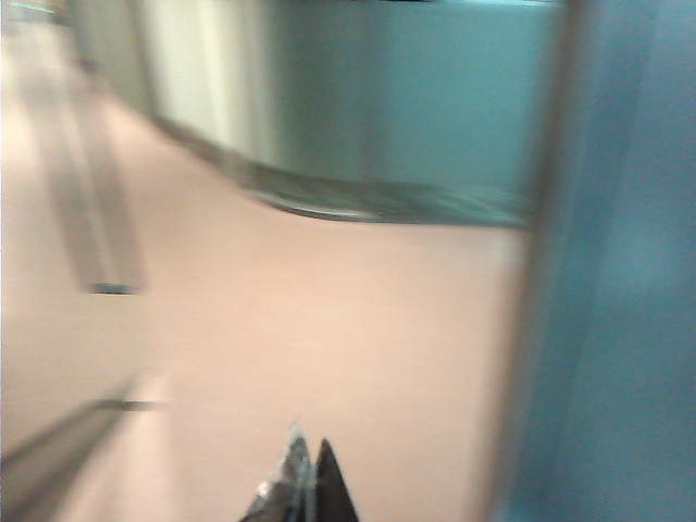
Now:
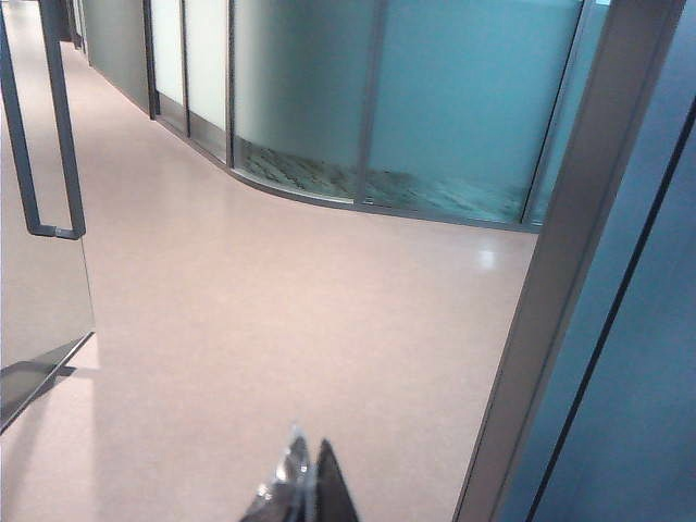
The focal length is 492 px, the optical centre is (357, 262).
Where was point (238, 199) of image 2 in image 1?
[260, 221]
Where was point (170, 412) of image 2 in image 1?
[224, 435]
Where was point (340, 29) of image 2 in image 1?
[341, 54]
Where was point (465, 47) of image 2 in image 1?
[462, 58]
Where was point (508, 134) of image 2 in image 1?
[510, 136]
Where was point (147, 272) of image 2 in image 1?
[187, 304]
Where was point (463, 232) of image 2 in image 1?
[475, 233]
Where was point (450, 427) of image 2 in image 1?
[471, 429]
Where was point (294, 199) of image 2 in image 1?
[311, 216]
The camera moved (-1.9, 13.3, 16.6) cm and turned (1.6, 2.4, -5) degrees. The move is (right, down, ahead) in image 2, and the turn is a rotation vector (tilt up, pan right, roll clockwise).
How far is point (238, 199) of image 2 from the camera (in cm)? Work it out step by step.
Same point in image 1: (260, 221)
Lens distortion: small
With the camera's turn undone = (260, 221) rotated by (-1.6, -2.4, 5) degrees = (242, 225)
Shift in y = 225 − 199 = 26 px
Pixels from centre = 225 − 262 = -37 px
Depth = (focal length × move down − pixels from centre × move ahead) / shift = (492 × 13.3 − (-37) × 16.6) / 26 = (6543.6 − (-614.2)) / 26 = 7157.8 / 26 = 275.3 cm
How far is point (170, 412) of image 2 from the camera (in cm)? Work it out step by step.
Same point in image 1: (224, 435)
Lens distortion: small
With the camera's turn undone = (224, 435) rotated by (-1.6, -2.4, 5) degrees = (185, 439)
Shift in y = 439 − 412 = 27 px
Pixels from centre = 439 − 262 = 177 px
Depth = (focal length × move down − pixels from centre × move ahead) / shift = (492 × 13.3 − 177 × 16.6) / 27 = (6543.6 − 2938.2) / 27 = 3605.4 / 27 = 133.5 cm
